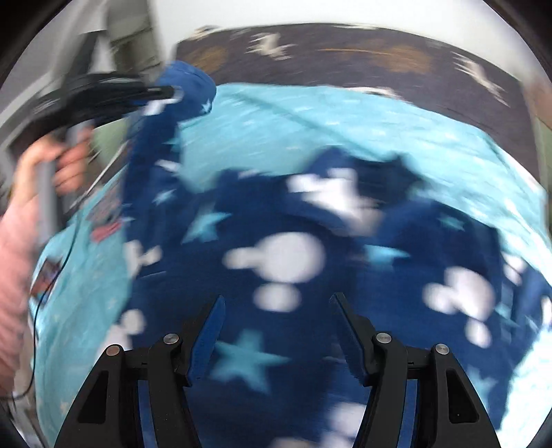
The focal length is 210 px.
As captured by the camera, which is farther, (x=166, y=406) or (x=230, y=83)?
(x=230, y=83)

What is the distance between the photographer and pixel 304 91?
552 millimetres

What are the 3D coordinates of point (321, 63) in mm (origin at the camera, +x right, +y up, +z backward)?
(163, 666, -581)

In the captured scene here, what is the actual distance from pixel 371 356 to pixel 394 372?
1.2cm

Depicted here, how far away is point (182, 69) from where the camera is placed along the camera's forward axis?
0.157 meters

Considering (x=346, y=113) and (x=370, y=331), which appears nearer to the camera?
(x=370, y=331)

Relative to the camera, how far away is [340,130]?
0.477m

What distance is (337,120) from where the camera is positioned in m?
0.487

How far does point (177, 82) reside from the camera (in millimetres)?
161

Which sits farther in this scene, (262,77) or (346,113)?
(262,77)

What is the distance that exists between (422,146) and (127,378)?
64.4 centimetres

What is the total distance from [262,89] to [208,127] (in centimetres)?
23.3

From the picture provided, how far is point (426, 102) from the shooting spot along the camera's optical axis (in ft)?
1.493

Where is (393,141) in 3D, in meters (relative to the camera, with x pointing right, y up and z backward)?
(0.295, 0.254, -0.443)

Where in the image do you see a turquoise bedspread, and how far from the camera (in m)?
(345, 120), 0.482 m

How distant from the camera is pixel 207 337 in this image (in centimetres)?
8.2

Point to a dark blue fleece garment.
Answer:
(293,248)

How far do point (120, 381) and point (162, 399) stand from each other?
0.017 metres

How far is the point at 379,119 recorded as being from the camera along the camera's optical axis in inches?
18.19
